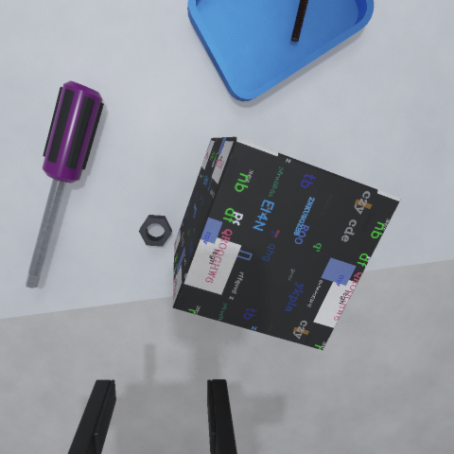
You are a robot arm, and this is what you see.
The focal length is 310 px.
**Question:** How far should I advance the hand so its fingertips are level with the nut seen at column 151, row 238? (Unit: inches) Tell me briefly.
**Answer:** About 4.4 inches.

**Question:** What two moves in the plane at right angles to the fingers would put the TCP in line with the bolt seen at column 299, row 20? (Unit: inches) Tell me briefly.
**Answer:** Just 2.9 inches to the right and 6.0 inches up.

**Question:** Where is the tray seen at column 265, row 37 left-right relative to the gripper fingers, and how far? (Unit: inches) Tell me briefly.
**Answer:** Something like 2.2 inches to the right.

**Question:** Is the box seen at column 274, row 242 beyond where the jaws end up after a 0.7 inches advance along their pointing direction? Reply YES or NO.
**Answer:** YES.

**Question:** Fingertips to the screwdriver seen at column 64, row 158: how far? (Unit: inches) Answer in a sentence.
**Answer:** The fingertips are 5.4 inches from the screwdriver seen at column 64, row 158.

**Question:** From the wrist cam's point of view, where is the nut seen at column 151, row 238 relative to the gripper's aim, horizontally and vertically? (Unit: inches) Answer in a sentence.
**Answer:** Move the gripper 0.6 inches to the left and 0.8 inches up.

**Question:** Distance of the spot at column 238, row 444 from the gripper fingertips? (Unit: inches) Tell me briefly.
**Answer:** 8.6 inches away.

